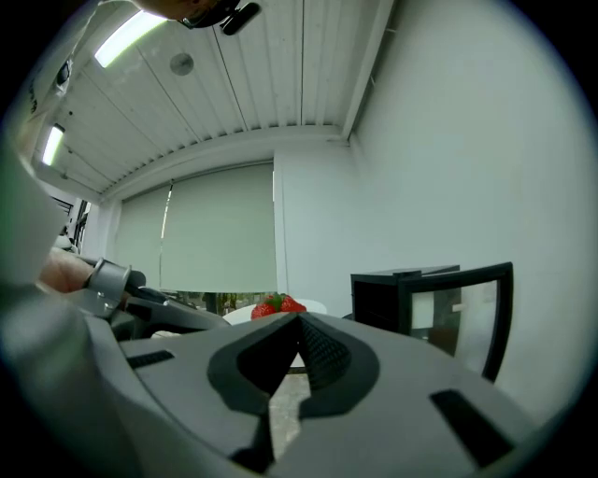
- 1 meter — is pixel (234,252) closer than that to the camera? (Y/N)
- N
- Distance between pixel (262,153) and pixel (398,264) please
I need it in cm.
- 216.5 centimeters
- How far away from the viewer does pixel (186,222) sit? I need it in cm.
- 166.7 centimeters
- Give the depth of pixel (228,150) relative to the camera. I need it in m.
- 1.669 meters
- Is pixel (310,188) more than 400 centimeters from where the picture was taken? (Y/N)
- N
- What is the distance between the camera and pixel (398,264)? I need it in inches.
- 43.8 inches
